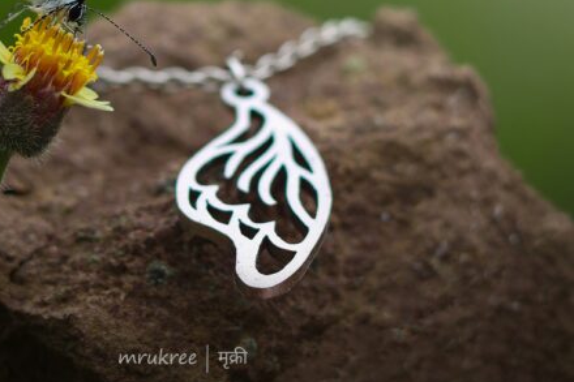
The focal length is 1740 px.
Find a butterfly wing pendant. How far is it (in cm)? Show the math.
Location: (260, 191)
Opposite edges: (236, 84), (281, 292)
Size in the image = √((281 − 236)² + (292 − 84)²) = 213 px
Physical size ≈ 2.1 cm
Depth = focal length × physical size ÷ size in the image = 1740 × 2.1 ÷ 213 = 17.2 cm
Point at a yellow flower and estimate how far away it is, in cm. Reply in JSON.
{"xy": [48, 61], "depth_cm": 15.5}
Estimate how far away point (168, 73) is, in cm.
21.0
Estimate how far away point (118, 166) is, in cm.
19.6
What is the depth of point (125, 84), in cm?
20.8
